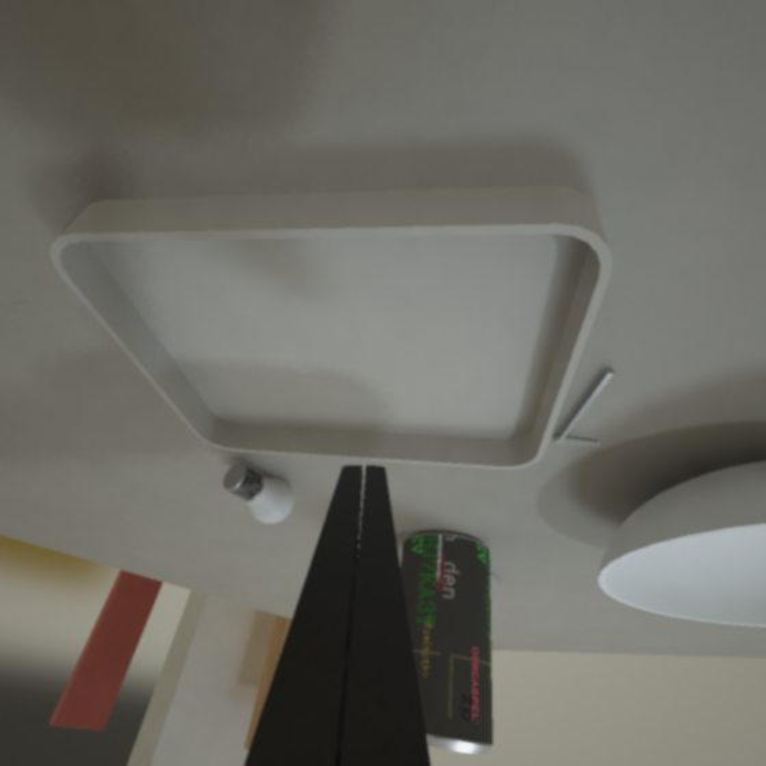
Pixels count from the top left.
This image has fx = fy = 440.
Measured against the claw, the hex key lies right.
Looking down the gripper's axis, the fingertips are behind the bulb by 2.3 inches.
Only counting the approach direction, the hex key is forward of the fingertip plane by 1.7 inches.
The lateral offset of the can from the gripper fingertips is 1.9 inches to the right.
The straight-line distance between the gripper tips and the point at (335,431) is 3.2 inches.
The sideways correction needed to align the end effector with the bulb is 2.7 inches to the left.
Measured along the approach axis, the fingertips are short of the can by 0.4 inches.
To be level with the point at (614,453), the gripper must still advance 2.0 inches.
